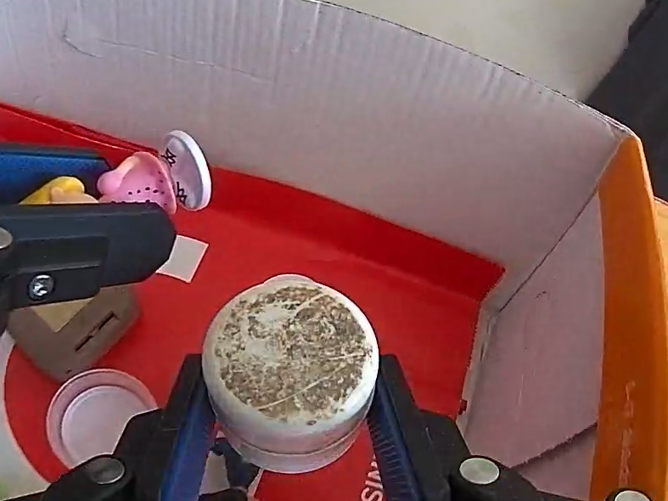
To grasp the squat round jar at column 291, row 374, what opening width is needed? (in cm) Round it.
3cm

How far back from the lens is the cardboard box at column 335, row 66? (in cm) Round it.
16cm

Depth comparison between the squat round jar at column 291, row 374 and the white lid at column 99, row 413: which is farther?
the white lid

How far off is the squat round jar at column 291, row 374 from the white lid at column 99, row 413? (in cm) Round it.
11cm

